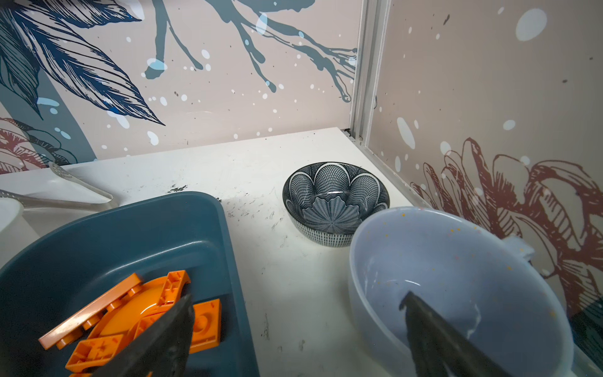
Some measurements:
Prompt: Camera-to-pixel (x=368, y=41) range (meters)? Reply in plain English.
Response: It's about 0.414 m away.

Prompt: Compute the depth of pixel (x=344, y=75) in camera coordinates. Answer in meters. Reply in plain English.
Response: Around 0.465 m.

Prompt: Tell me which of pixel (x=414, y=18) and pixel (x=171, y=208) sits nearer to the lens. Reply in plain English.
Response: Pixel (x=171, y=208), by the look of it.

Prompt: Checking: how far is pixel (x=281, y=341) from my camera right now (meters)? Reply in plain English.
Response: Roughly 0.169 m.

Prompt: Depth estimate for pixel (x=502, y=122), please. Answer in meters. Reply in plain English.
Response: I'd say 0.229 m.

Prompt: what's the real distance pixel (x=502, y=122) to pixel (x=171, y=208)
Answer in meters. Reply in plain English.
Response: Best guess: 0.365 m.

